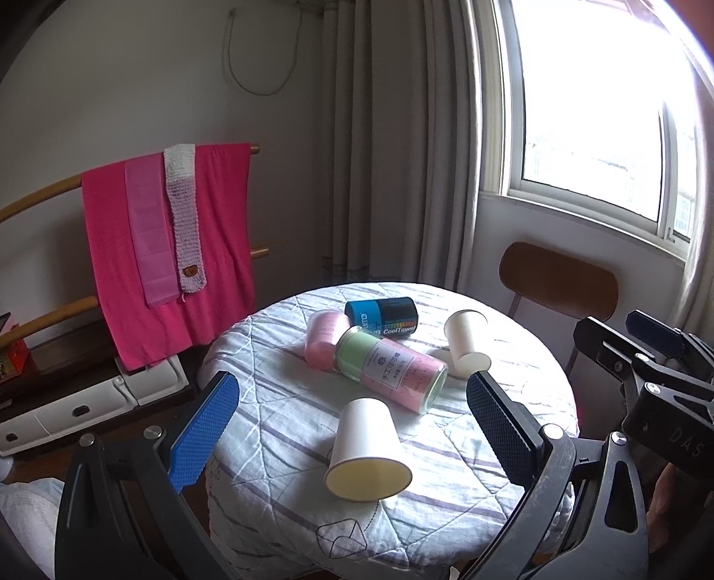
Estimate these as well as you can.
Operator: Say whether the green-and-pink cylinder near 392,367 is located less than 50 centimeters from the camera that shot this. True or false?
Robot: True.
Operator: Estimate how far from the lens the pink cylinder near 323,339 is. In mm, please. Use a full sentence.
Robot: Measured from the camera, the pink cylinder near 323,339 is 352 millimeters away.
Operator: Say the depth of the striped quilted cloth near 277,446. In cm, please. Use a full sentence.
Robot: From the lens, the striped quilted cloth near 277,446 is about 24.7 centimeters away.
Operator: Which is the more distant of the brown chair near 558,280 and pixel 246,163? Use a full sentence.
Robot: Of the brown chair near 558,280 and pixel 246,163, the one sitting further away is pixel 246,163.
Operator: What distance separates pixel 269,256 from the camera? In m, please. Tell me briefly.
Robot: Pixel 269,256 appears at a camera distance of 1.453 meters.
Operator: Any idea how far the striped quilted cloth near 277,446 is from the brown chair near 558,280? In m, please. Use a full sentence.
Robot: The real-world distance between the striped quilted cloth near 277,446 and the brown chair near 558,280 is approximately 0.880 meters.
